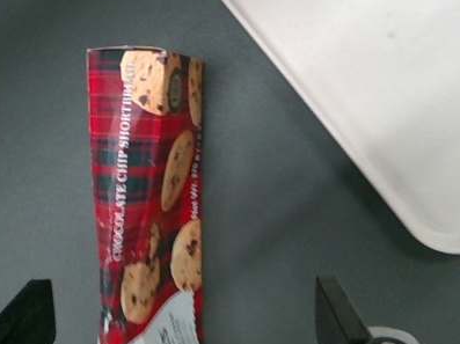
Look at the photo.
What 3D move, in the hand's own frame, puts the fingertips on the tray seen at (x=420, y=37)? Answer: right: 5.5 inches, up: 3.7 inches, forward: 5.1 inches
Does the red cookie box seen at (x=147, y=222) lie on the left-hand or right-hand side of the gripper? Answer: left
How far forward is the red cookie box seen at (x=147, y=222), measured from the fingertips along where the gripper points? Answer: 2.4 inches
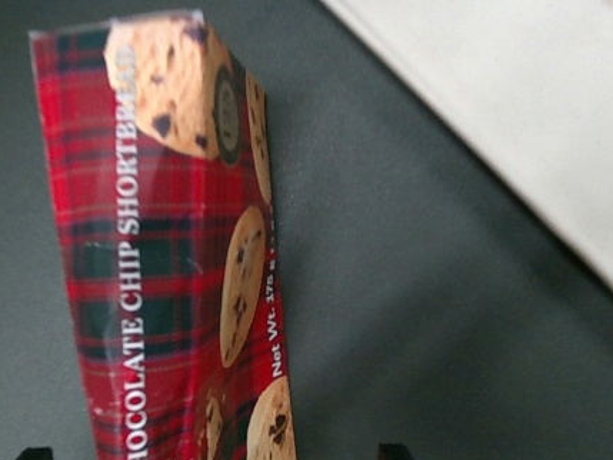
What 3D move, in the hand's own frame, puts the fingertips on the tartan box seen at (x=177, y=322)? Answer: left: 0.2 inches, up: 1.9 inches, back: 1.4 inches
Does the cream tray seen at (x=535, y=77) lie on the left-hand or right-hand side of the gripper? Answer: right
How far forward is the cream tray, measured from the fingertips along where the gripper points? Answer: 1.7 inches
